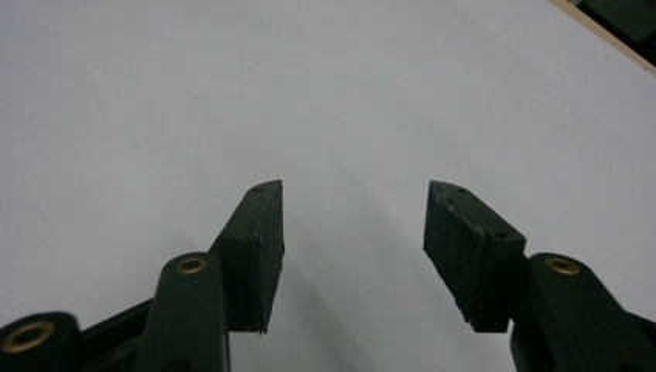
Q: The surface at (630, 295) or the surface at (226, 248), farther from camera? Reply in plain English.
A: The surface at (630, 295) is the more distant one.
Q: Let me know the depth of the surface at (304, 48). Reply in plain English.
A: It's about 20.9 centimetres away.
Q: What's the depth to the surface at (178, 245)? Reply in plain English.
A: That's 13.7 centimetres.
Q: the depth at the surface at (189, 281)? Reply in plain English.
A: Roughly 6.3 centimetres.
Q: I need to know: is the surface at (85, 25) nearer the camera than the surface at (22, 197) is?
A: no
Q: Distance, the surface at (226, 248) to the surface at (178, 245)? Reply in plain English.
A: I get 7.9 centimetres.
